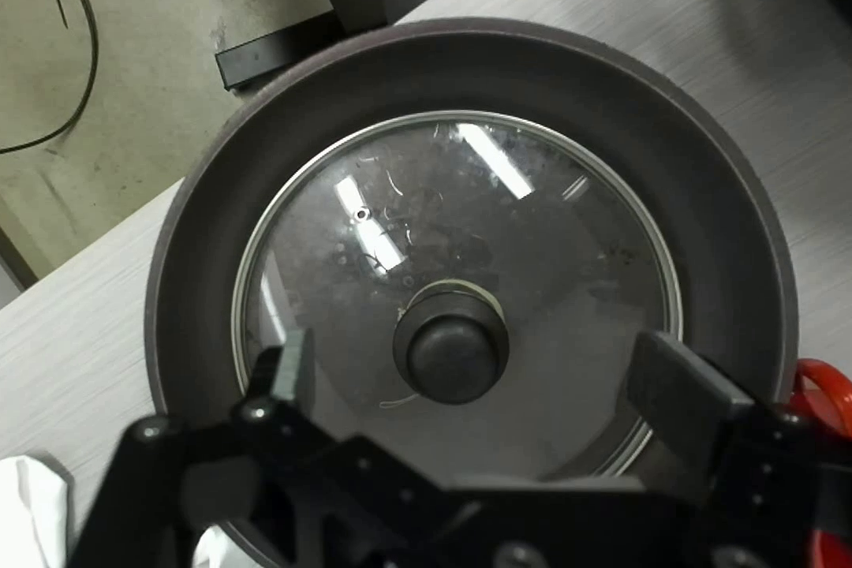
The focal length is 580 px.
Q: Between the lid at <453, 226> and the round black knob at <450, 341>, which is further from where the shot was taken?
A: I think the lid.
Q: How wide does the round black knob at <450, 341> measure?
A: Around 5.7 cm across.
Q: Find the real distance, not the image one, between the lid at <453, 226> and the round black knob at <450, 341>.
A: Somewhere around 8.9 cm.
